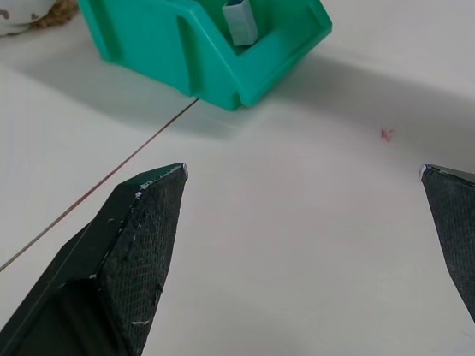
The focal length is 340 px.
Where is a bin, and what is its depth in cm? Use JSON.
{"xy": [212, 47], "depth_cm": 19.9}
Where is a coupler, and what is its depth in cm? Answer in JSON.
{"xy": [240, 20], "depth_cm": 28.3}
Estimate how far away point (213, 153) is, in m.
0.22
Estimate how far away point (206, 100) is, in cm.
25.0
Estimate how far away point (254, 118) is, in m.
0.24
